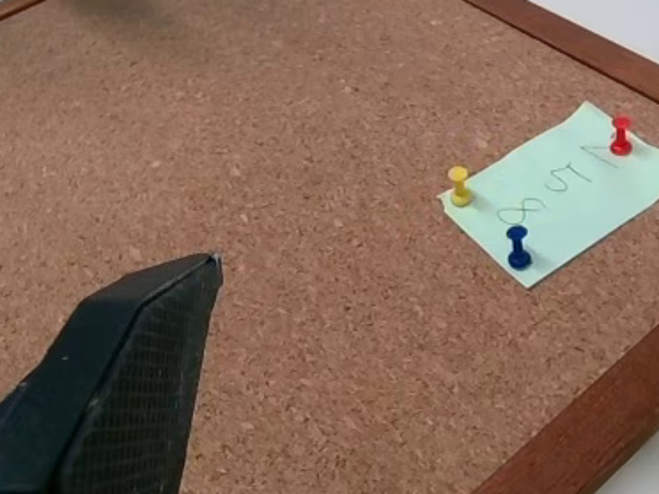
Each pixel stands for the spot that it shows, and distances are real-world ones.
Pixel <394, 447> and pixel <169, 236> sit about 11.6 centimeters from each other.
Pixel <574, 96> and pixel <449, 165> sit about 6.1 centimeters from each other.
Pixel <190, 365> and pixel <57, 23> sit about 33.4 centimeters from each other.
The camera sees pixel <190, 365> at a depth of 9.4 centimeters.
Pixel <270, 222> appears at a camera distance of 25.4 centimeters.
